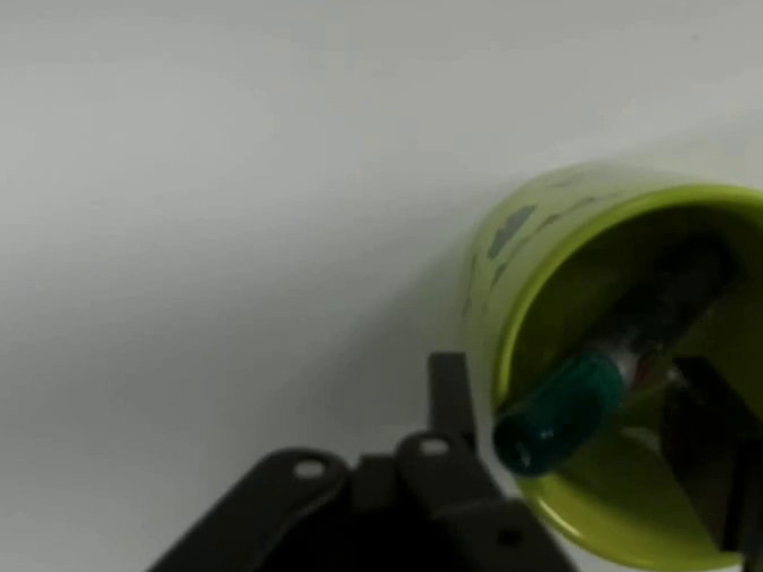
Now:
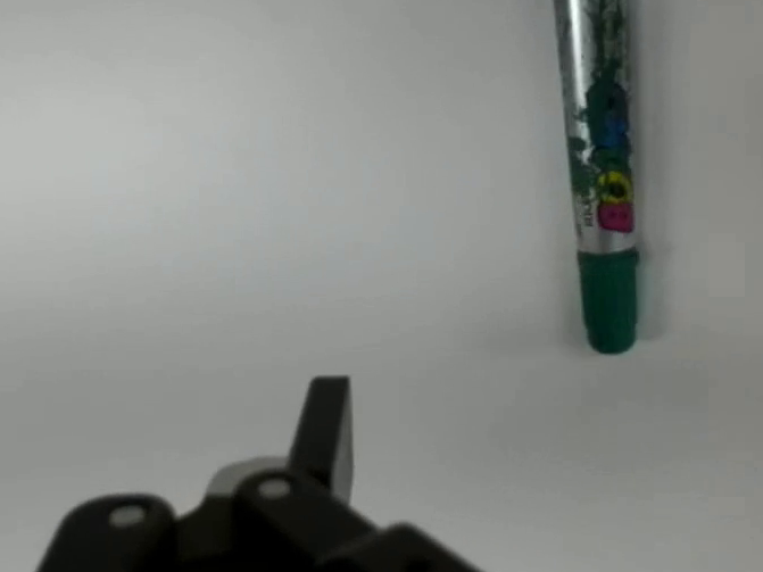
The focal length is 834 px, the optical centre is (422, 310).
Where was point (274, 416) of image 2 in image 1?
out of view
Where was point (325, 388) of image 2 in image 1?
on the gripper
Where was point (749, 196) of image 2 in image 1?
hidden
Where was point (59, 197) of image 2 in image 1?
out of view
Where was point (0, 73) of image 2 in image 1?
out of view
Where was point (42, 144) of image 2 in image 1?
out of view
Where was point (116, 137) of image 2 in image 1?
out of view
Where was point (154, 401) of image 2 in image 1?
out of view
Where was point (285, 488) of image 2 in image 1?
on the gripper
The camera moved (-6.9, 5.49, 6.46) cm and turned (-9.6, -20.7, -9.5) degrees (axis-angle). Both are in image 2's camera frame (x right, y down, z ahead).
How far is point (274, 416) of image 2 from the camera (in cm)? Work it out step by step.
Same point in image 1: out of view, so can't triangulate
Depth ≈ 32.6 cm
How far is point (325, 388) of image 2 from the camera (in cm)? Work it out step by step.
Same point in image 1: it moves with the camera, so can't triangulate
Depth ≈ 15.1 cm
